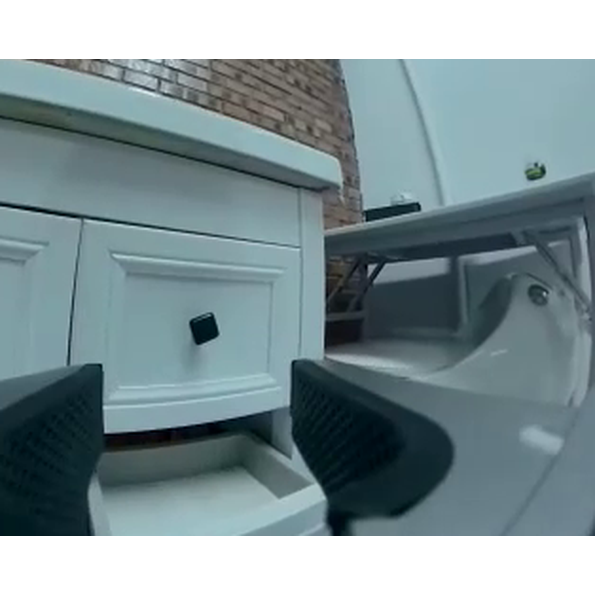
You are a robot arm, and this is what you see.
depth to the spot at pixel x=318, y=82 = 112 centimetres
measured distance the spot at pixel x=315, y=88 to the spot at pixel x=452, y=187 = 71 centimetres
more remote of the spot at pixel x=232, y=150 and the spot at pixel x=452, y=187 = the spot at pixel x=452, y=187
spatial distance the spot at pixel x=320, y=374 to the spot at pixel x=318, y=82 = 143 centimetres
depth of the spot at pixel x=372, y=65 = 115 centimetres
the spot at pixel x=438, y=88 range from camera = 100 centimetres
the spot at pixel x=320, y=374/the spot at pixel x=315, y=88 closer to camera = the spot at pixel x=320, y=374
